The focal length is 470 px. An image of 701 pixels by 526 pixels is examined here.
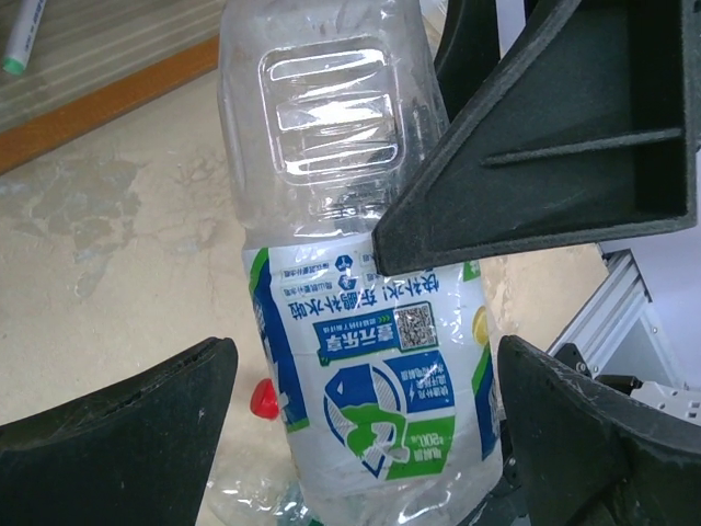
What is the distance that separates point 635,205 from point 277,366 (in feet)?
0.343

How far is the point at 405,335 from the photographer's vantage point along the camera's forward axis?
119mm

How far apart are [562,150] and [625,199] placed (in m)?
0.024

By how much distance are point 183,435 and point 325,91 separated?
0.294ft

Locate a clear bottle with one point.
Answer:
(378, 363)

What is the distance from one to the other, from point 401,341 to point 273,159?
56 millimetres

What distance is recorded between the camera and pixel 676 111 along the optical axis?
0.345 ft

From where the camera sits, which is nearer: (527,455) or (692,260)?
(527,455)

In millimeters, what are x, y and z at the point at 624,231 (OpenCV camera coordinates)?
(68, -8, 111)

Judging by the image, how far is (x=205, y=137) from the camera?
436 mm

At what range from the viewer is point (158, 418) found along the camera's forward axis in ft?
0.331

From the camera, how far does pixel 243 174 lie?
126mm

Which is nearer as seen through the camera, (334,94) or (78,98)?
(334,94)

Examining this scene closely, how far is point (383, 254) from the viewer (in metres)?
0.116

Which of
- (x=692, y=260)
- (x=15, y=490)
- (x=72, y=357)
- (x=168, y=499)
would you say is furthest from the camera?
(x=692, y=260)

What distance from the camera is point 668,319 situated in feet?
2.361

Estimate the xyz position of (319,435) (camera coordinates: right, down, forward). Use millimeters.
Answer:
(-8, 46, 126)

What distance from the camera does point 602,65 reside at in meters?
0.113
